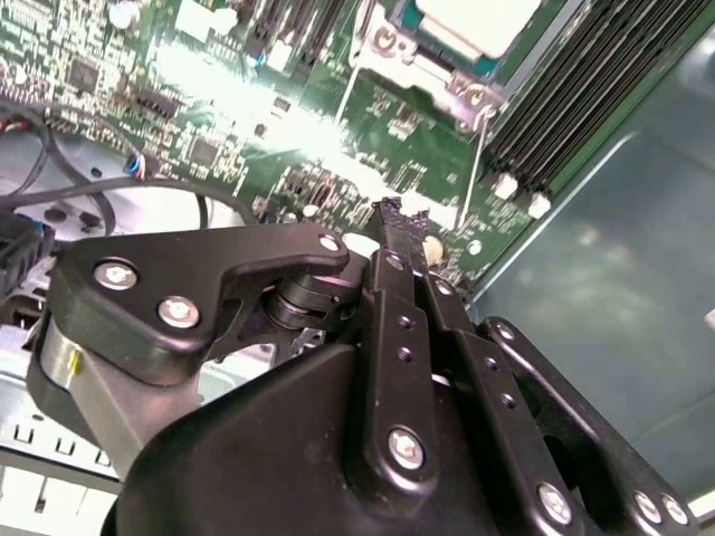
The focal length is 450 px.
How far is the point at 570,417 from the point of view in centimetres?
9.8

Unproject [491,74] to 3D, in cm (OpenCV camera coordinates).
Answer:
(5.7, -8.1, 18.7)

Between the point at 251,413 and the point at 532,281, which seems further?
the point at 532,281

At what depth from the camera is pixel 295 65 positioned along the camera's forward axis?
6.89 inches

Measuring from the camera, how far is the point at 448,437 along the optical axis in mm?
79

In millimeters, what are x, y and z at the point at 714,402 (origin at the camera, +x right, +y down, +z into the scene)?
(102, 39, 125)

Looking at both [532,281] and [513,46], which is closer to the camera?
[513,46]

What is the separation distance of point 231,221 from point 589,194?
0.185 metres

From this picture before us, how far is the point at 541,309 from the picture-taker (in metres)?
0.204

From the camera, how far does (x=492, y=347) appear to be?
3.98 inches

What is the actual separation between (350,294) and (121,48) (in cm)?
15.7

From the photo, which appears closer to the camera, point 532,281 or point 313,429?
point 313,429

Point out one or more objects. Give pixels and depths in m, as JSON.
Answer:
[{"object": "silver cpu cover", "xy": [446, 82], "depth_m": 0.188}]

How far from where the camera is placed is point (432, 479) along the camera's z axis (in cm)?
6.1

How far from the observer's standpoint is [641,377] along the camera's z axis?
0.482ft

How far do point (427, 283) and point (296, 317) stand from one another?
39 mm

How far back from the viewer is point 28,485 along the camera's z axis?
410mm

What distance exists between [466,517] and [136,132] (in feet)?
0.696
